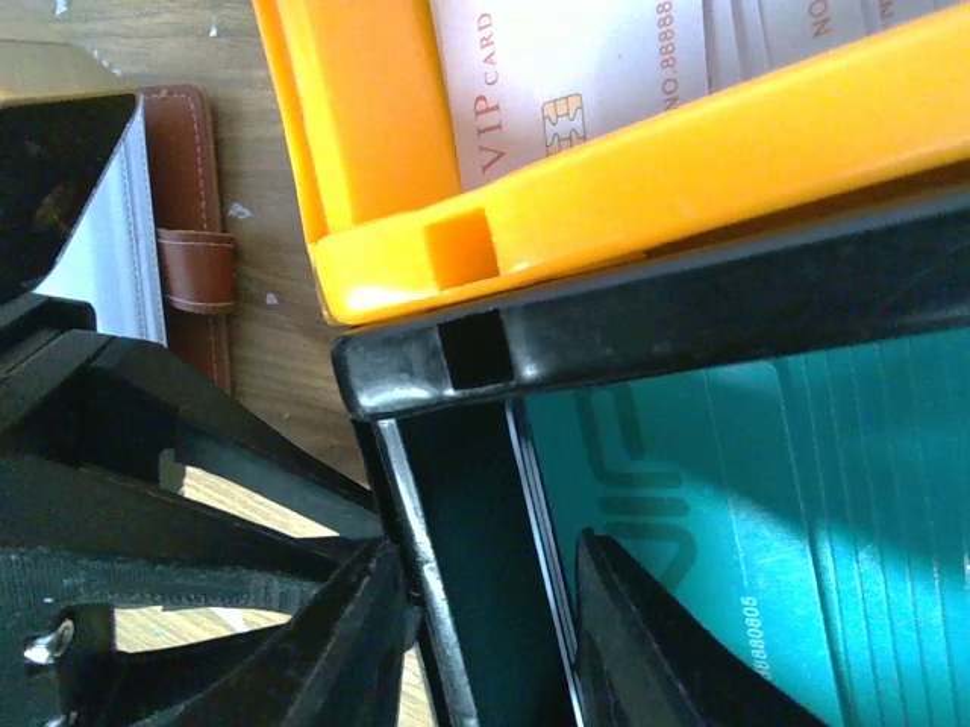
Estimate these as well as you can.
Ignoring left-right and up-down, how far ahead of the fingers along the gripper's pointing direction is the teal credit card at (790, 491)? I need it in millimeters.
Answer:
17 millimeters
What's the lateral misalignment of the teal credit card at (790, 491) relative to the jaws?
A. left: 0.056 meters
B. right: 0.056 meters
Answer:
B
